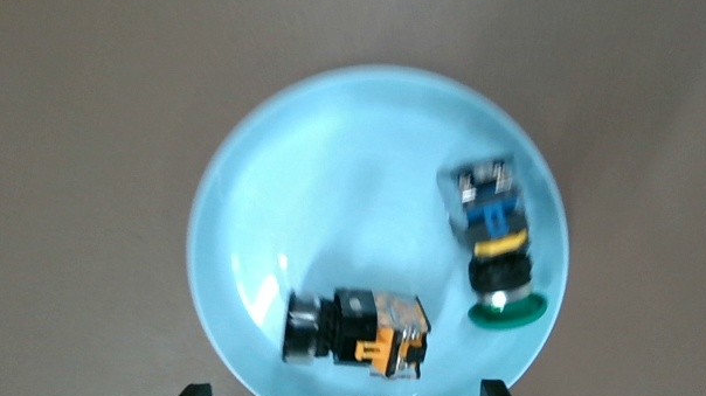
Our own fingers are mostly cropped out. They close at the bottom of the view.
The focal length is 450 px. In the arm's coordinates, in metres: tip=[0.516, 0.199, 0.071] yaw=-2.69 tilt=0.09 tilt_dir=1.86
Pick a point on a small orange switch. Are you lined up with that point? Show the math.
Small orange switch: at (361, 332)
Where the gripper would land: (356, 340)
Offset right in the picture ≈ 0.003 m
Offset up in the picture ≈ 0.004 m
Picture right, in the arm's axes = (cos(yaw), sin(yaw)) = (cos(-2.69), sin(-2.69)) = (-0.900, -0.436)
Picture up, in the arm's axes = (-sin(yaw), cos(yaw)) = (0.436, -0.900)
Move = offset right * picture right + offset up * picture up = 0.003 * (-0.900, -0.436) + 0.004 * (0.436, -0.900) = (-0.001, -0.005) m
Target = tip + move = (0.516, 0.199) + (-0.001, -0.005) = (0.515, 0.194) m
Distance to move = sqrt((-0.001)^2 + (-0.005)^2) = 0.005 m
Lined up (within 0.02 m)? 0.005 < 0.02, so yes
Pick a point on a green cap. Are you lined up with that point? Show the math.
Green cap: at (495, 247)
Where the gripper would land: (356, 340)
Offset right in the picture ≈ 0.063 m
Offset up in the picture ≈ 0.043 m
Picture right, in the arm's axes = (cos(yaw), sin(yaw)) = (cos(-2.69), sin(-2.69)) = (-0.900, -0.436)
Picture up, in the arm's axes = (-sin(yaw), cos(yaw)) = (0.436, -0.900)
Move = offset right * picture right + offset up * picture up = 0.063 * (-0.900, -0.436) + 0.043 * (0.436, -0.900) = (-0.038, -0.066) m
Target = tip + move = (0.516, 0.199) + (-0.038, -0.066) = (0.478, 0.133) m
Distance to move = sqrt((-0.038)^2 + (-0.066)^2) = 0.076 m
Lined up (within 0.02 m)? 0.076 >= 0.02, so no
